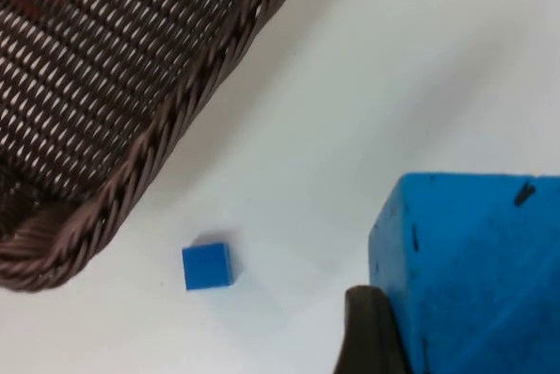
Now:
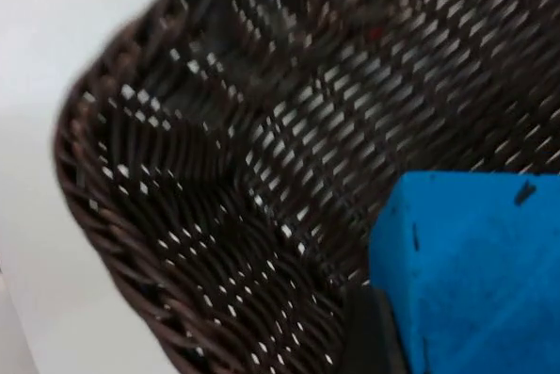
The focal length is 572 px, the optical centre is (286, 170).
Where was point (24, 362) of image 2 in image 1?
out of view
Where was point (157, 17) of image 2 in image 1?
out of view
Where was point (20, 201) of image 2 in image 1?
out of view
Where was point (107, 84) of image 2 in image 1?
out of view
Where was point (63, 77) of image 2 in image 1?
out of view
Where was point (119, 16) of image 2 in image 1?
out of view
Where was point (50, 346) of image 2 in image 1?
out of view
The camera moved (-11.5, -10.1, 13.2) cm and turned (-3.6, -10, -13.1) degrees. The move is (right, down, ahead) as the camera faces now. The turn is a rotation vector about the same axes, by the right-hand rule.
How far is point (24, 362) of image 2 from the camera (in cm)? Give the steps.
In image 1: out of view, so can't triangulate
Estimated depth ≈ 33.7 cm
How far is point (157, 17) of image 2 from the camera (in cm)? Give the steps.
In image 1: out of view, so can't triangulate
Estimated depth ≈ 17.3 cm
